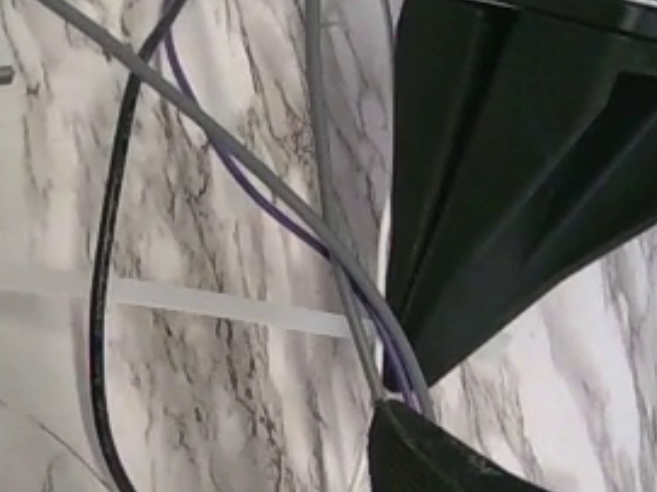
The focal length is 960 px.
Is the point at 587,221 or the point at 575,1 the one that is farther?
the point at 587,221

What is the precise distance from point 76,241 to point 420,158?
0.234ft

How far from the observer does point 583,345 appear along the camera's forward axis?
0.37 m

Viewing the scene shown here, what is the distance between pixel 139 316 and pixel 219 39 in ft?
0.24

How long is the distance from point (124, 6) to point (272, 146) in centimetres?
5.3

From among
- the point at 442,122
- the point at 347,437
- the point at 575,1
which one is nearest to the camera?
the point at 575,1

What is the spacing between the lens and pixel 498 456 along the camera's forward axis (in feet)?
1.01

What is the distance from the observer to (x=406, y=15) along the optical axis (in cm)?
20.5

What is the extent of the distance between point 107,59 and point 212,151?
3.4cm

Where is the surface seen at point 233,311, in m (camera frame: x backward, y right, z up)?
(-0.217, -0.022, -0.015)

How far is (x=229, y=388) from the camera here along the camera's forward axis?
0.21 metres

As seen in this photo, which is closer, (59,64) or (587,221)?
(59,64)

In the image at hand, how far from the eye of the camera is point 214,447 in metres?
0.20

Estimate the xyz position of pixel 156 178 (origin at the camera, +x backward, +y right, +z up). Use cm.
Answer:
(-20.4, -3.7, 1.5)

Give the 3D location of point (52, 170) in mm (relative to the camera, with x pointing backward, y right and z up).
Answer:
(-180, -54, 15)

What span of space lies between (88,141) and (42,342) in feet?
0.14

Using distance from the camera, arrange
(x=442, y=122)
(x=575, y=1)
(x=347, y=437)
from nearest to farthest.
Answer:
(x=575, y=1) < (x=442, y=122) < (x=347, y=437)

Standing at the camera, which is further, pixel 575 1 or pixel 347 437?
pixel 347 437

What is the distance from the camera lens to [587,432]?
364 millimetres

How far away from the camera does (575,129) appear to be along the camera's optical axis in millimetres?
176

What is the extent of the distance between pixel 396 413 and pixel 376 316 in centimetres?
5.8

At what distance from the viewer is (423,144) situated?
0.20m

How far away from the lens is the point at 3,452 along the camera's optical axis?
0.16 metres
